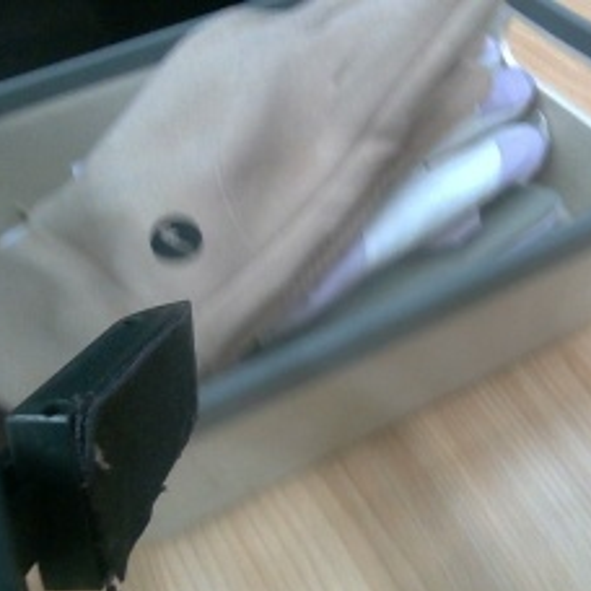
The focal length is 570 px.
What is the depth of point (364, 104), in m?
0.192
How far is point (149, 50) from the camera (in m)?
0.257
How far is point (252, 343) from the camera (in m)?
0.185
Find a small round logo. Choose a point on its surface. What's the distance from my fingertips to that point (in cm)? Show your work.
Where the fingertips would meet: pixel (401, 343), depth ≈ 11.2 cm
Small round logo: pixel (177, 234), depth ≈ 18.6 cm
Ahead = object depth - fingertip depth = 18.6 - 11.2 = 7.4 cm
Right of the fingertips ≈ -6.8 cm
Down from the fingertips ≈ -3.2 cm
Distance = √(ahead² + right² + down²) = √(7.4² + (-6.8)² + (-3.2)²) = 10.5 cm
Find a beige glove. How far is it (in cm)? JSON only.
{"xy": [301, 99], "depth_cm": 19.5}
